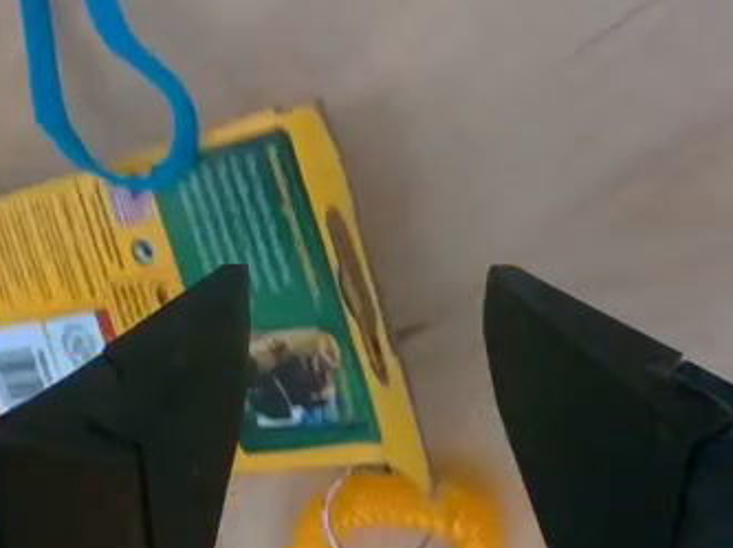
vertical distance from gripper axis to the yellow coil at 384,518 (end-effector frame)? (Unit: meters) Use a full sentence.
The TCP, moving up or down in the tool frame to center on the yellow coil at 384,518, needs to go 0.062 m down.
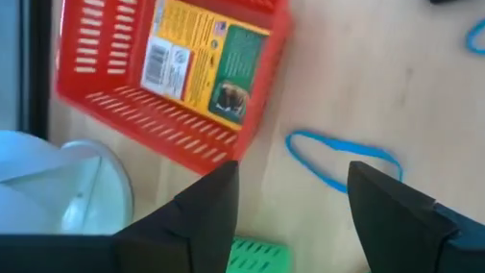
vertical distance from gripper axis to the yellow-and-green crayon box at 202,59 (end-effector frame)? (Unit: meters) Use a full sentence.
The TCP, moving up or down in the tool frame to center on the yellow-and-green crayon box at 202,59, needs to go 0.022 m up.
